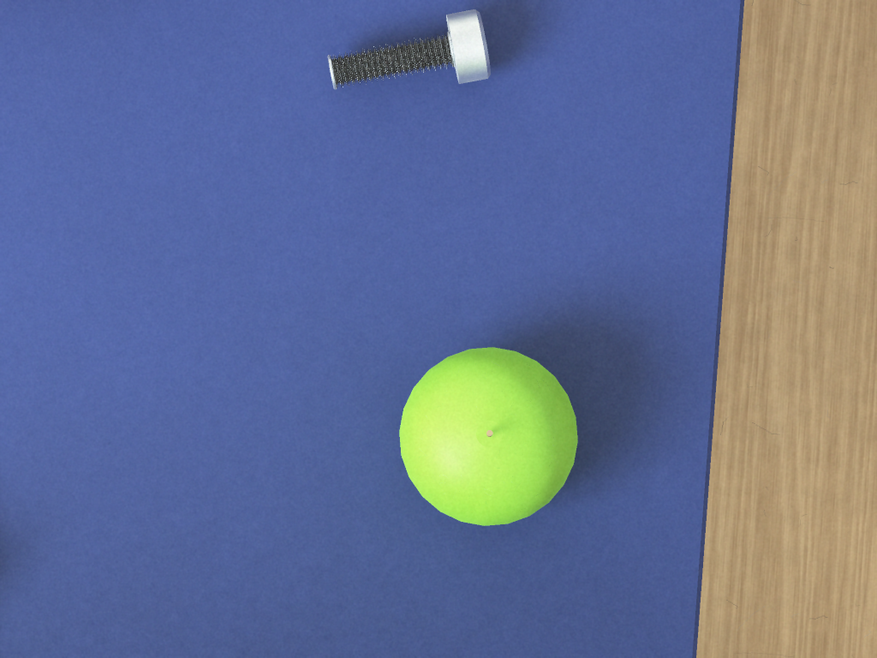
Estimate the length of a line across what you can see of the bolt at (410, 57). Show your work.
Actual size ~ 6.8 cm
Endpoints: (331, 72), (486, 43)
Apparent size = sqrt((486 - 331)**2 + (72 - 43)**2) = 158 px
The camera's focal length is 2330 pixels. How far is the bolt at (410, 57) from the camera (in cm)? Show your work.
Distance = focal length * actual size / apparent size = 2330 * 6.8 / 158 = 100.3 cm
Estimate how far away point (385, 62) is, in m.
1.003
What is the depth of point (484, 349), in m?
0.970
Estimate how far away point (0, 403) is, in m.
1.014
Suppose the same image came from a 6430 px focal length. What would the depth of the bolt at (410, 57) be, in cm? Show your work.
Distance = focal length * actual size / apparent size = 6430 * 6.8 / 158 = 276.7 cm
